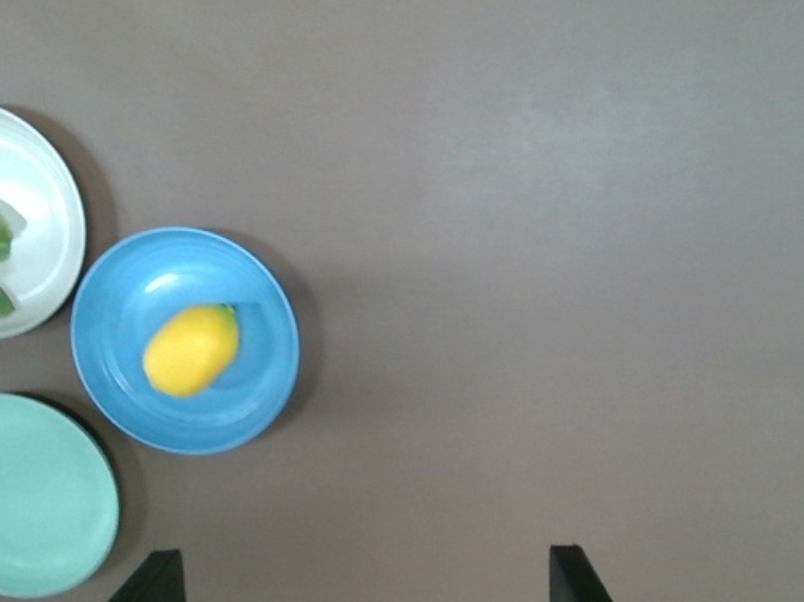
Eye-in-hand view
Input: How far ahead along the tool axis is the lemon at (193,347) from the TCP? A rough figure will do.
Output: 34 centimeters
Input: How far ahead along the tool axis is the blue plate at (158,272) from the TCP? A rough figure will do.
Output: 39 centimeters
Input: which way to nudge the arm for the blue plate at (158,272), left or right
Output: Left
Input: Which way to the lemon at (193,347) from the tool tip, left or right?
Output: Left
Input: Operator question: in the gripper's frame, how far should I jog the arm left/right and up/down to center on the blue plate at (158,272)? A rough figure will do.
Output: Left 21 centimeters, up 7 centimeters
